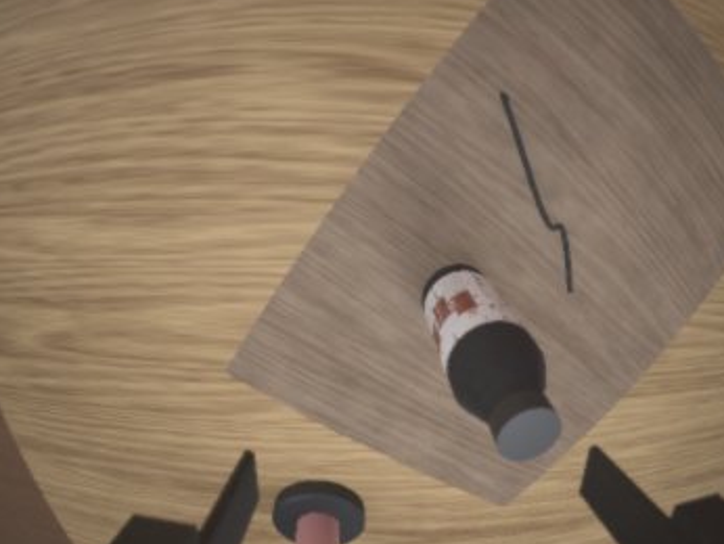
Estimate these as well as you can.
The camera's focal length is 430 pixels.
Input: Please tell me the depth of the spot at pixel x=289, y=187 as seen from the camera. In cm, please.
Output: roughly 27.3 cm
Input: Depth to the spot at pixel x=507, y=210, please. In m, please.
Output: roughly 0.281 m
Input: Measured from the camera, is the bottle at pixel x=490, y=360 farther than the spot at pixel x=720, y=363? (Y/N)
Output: N
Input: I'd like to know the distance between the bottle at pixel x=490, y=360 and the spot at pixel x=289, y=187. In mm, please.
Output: roughly 165 mm
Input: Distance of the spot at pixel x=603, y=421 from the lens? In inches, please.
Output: roughly 13.8 in
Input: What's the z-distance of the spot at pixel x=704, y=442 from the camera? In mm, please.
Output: roughly 377 mm
